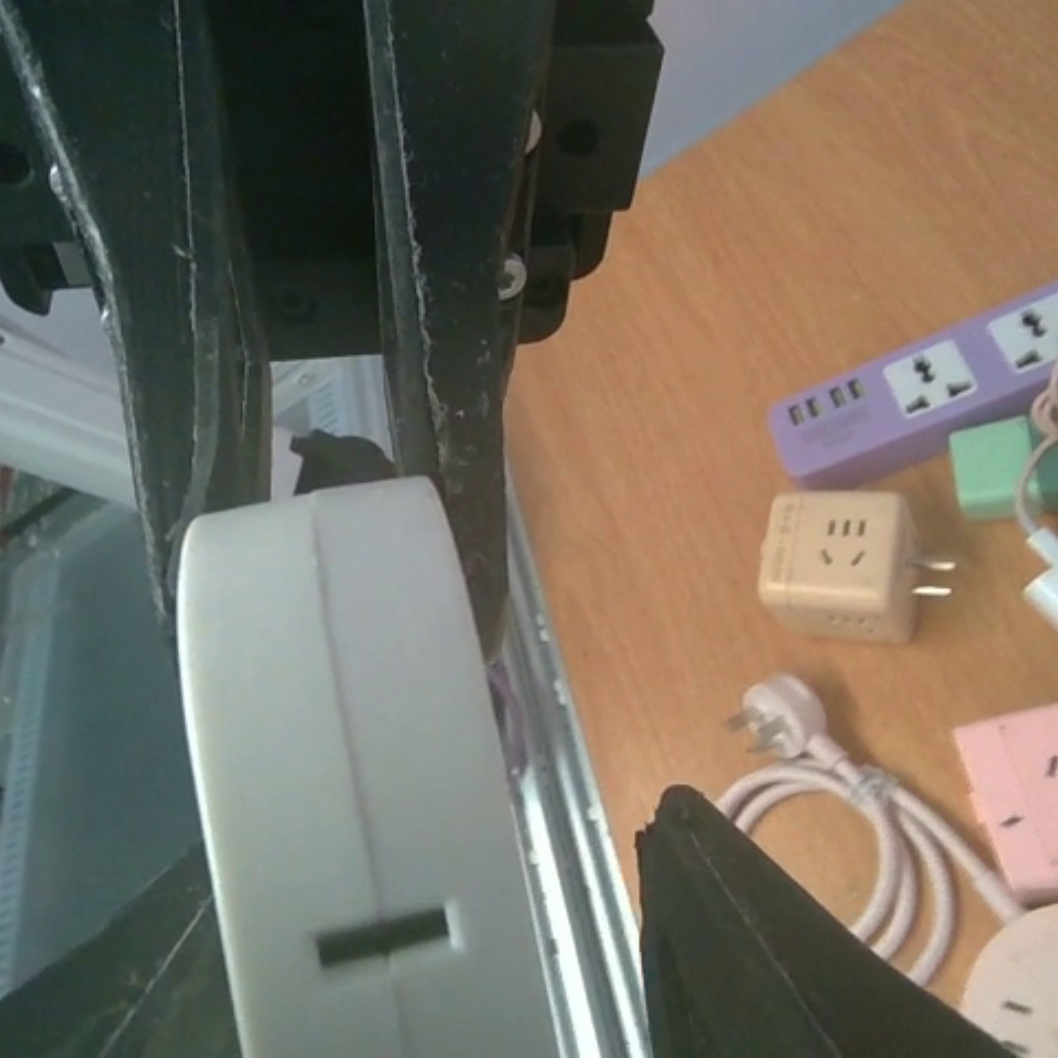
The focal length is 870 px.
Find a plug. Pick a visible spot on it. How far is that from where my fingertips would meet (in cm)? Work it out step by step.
Where the fingertips would meet: pixel (480, 829), depth: about 9.5 cm
Plug: pixel (840, 560), depth: about 37.6 cm
Ahead = object depth - fingertip depth = 37.6 - 9.5 = 28.1 cm
Right of the fingertips: about 15.9 cm
Down from the fingertips: about -1.7 cm
Total distance = sqrt(ahead^2 + right^2 + down^2) = sqrt(28.1^2 + 15.9^2 + (-1.7)^2) = 32.3 cm
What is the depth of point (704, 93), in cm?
64.3
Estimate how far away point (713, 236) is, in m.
0.576
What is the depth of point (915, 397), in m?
0.417
